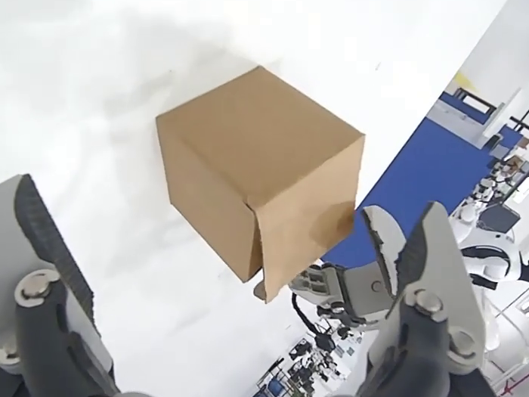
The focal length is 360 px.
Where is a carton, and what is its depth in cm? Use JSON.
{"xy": [255, 161], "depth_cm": 17.9}
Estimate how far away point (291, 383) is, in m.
6.838
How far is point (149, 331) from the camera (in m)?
0.379
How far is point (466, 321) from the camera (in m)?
0.085
